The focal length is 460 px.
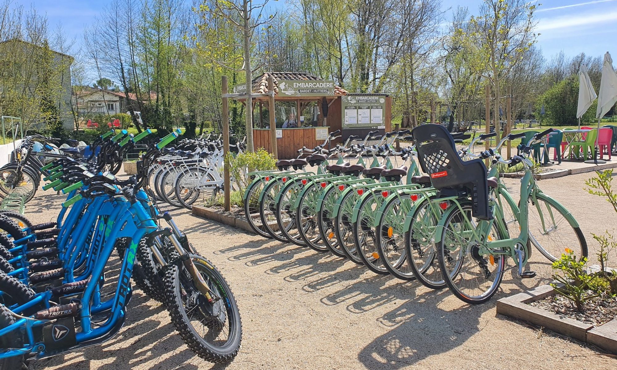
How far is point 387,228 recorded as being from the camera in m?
4.10

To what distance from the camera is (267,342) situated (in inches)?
118

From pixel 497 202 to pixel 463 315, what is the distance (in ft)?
3.53

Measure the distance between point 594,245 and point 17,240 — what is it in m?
5.51

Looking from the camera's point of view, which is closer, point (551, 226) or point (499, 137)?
point (551, 226)

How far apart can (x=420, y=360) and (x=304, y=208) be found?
2.64 metres

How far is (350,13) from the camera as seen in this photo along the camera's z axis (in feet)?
90.2

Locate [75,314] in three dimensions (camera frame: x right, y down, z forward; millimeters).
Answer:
(-1263, 700, 2520)

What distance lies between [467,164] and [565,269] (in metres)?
0.94

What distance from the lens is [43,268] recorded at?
3410 mm

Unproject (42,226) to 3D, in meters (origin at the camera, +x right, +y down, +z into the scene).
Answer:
(-2.35, 0.37, 4.10)

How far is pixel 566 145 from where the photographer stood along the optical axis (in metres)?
13.8

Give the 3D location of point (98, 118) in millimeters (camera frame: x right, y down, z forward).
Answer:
(-12227, -3896, 27109)

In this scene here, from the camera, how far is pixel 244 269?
177 inches

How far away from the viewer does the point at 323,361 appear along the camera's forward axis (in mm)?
2725

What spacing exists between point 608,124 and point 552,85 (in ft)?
38.8

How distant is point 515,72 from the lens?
31.1 meters

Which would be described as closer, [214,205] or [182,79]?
[214,205]

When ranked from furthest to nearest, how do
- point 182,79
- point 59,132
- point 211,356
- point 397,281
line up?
point 182,79, point 59,132, point 397,281, point 211,356

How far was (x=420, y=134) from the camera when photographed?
351 cm

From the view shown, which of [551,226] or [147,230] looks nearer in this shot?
[147,230]

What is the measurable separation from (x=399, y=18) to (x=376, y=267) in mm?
24793

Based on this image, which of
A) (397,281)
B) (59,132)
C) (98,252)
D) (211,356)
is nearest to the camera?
(211,356)
